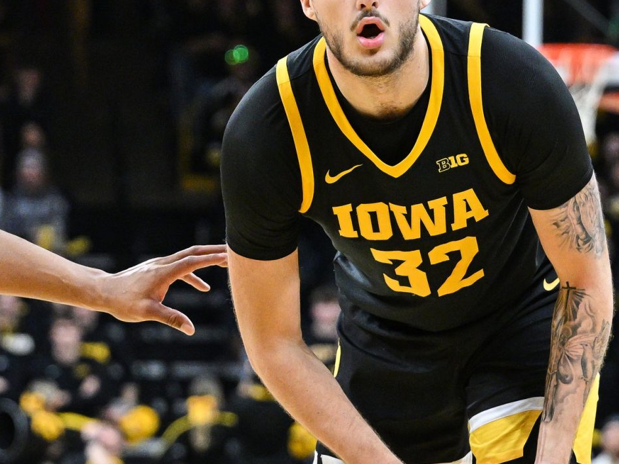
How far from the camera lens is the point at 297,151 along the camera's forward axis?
28.8 ft

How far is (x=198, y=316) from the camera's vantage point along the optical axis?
3268 cm

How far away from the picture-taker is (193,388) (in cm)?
2640

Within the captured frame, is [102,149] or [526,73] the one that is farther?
[102,149]

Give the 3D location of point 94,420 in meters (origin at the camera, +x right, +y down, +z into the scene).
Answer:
(-1.72, 1.51, 25.88)

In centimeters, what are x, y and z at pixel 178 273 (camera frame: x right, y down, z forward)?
(-33, 10, 803)

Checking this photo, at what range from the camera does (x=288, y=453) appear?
24225 mm

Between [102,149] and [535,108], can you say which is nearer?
[535,108]

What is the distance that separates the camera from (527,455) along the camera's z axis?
29.3 feet

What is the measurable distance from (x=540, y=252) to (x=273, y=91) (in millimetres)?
1206

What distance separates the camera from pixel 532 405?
9.07 m

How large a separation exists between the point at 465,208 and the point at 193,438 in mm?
15746

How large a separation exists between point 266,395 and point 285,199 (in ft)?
52.0

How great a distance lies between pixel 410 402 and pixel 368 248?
0.56 meters

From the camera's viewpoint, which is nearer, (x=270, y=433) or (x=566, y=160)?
(x=566, y=160)

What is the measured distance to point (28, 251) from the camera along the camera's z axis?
748 cm

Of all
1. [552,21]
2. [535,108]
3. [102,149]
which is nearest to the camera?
[535,108]

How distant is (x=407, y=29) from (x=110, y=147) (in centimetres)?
2651

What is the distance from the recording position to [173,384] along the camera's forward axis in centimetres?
2855

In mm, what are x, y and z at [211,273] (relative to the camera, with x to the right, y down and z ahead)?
(-993, 420, 32866)

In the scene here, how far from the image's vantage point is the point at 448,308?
917 cm

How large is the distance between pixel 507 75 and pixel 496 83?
37mm

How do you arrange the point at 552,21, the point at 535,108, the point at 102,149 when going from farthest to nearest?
the point at 102,149, the point at 552,21, the point at 535,108
